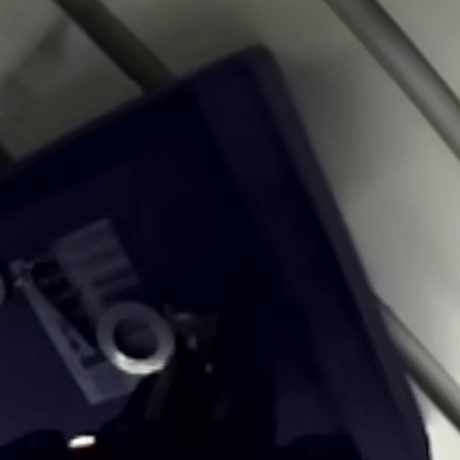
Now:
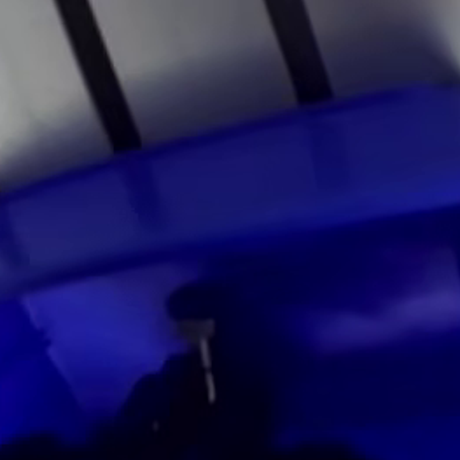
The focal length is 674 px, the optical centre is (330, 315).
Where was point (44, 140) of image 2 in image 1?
out of view
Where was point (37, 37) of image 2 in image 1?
out of view
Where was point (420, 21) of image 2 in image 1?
out of view
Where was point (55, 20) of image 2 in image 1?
out of view
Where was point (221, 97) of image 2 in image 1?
out of view
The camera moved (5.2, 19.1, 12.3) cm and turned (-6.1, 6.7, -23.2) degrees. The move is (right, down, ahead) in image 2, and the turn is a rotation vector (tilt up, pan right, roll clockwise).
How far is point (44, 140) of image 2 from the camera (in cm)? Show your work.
Same point in image 1: out of view, so can't triangulate
Depth by eye ≈ 16.3 cm
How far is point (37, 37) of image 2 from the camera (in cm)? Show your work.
Same point in image 1: out of view, so can't triangulate
Depth by eye ≈ 14.9 cm
